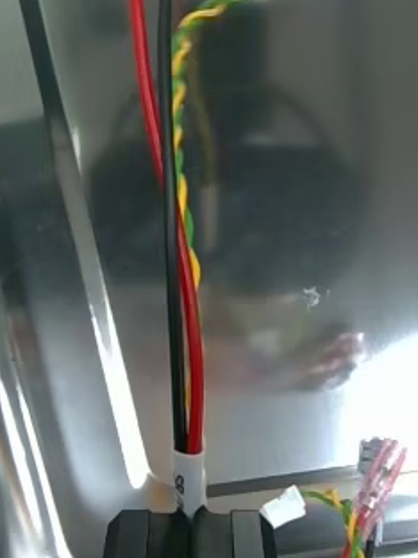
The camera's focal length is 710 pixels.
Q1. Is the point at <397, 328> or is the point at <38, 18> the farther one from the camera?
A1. The point at <397, 328>.

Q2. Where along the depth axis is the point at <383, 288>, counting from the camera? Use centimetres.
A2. Roughly 17.4 cm.

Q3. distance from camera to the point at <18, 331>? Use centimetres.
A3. Roughly 18.0 cm.

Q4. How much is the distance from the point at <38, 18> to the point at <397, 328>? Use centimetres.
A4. Roughly 11.3 cm.

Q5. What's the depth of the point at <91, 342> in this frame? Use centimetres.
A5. Roughly 18.1 cm.

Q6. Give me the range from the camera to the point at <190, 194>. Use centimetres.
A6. Roughly 16.7 cm.

